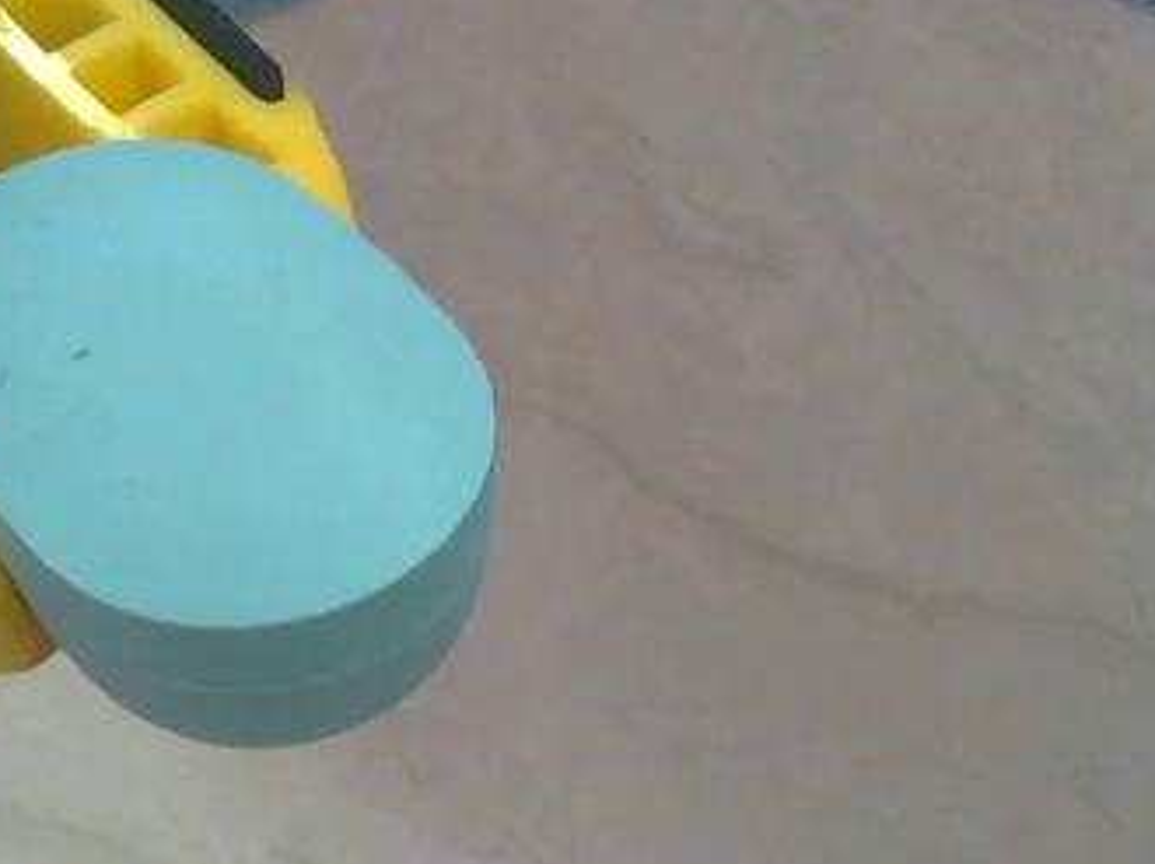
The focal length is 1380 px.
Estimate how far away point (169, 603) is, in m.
0.097
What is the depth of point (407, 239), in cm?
61.4
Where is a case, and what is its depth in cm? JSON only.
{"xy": [201, 438], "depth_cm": 10.4}
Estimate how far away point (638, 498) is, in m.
0.507
